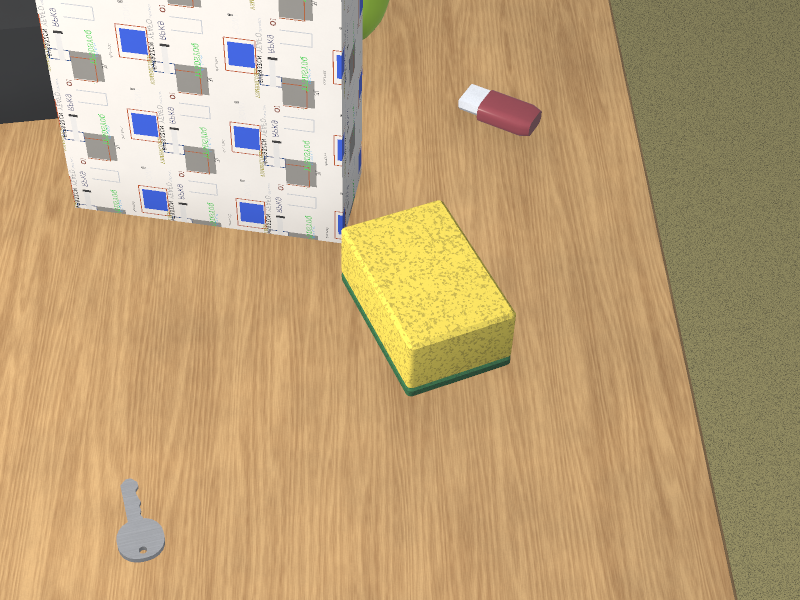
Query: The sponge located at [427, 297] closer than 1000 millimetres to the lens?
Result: Yes.
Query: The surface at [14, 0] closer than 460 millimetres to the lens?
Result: No.
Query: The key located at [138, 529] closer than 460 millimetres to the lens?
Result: No.
